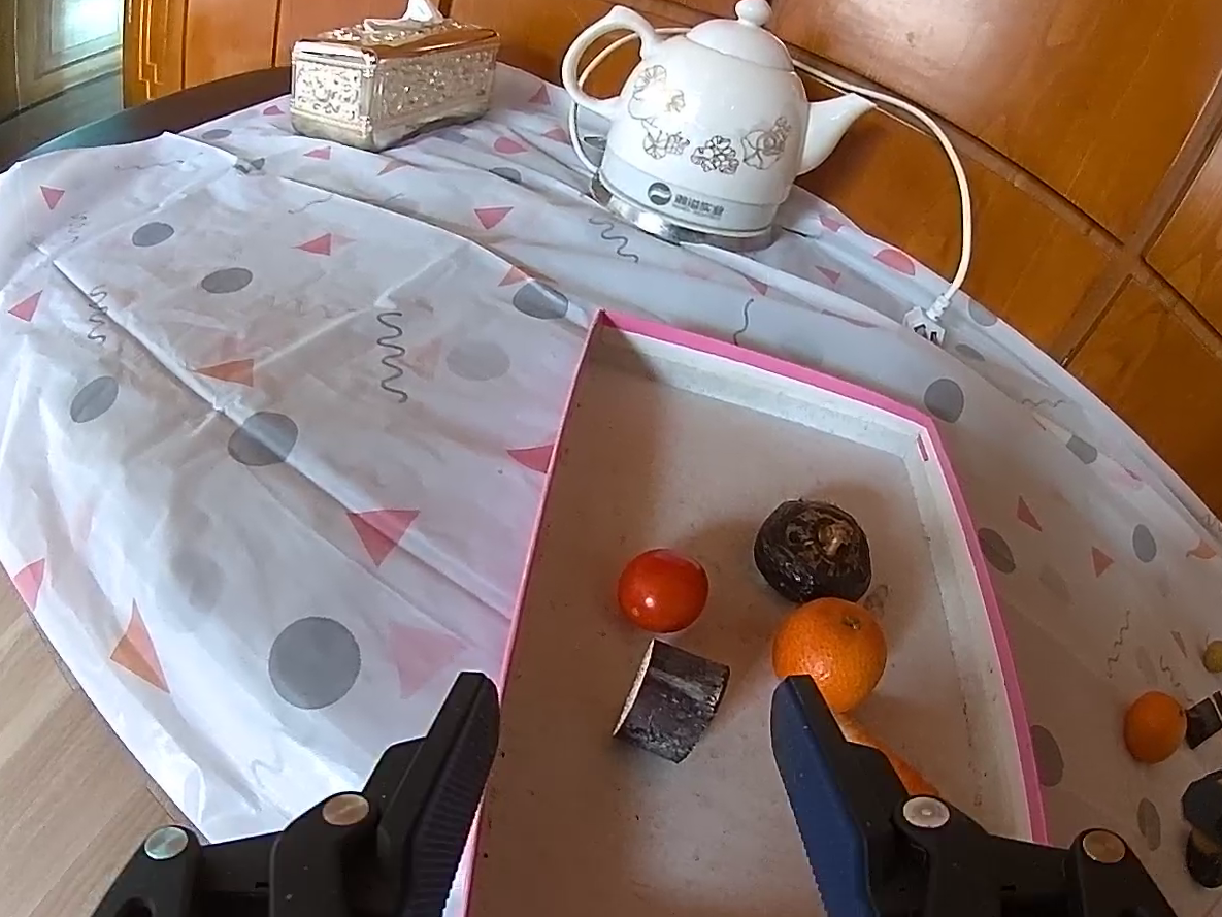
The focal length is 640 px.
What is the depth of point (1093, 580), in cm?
33.5
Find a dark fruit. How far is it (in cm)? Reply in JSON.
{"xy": [812, 552], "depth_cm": 22.9}
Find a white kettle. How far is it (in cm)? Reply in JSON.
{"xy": [715, 124], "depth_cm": 36.8}
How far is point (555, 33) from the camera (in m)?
0.521
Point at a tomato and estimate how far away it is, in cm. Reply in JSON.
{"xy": [663, 585], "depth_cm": 20.3}
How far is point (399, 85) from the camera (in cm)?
40.5
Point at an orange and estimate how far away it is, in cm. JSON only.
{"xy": [829, 641], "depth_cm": 19.2}
